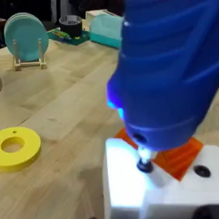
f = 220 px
The range from the camera to point 43,195 is 30.3 cm.
The z-distance from the camera to point 157,143 is 15.2 cm.
The photo places point 56,193 at a depth of 30.8 cm.
From where the picture was taken, point 180,49 is about 11.5 cm away.
Point 211,83 appears at a camera distance of 12.8 cm.
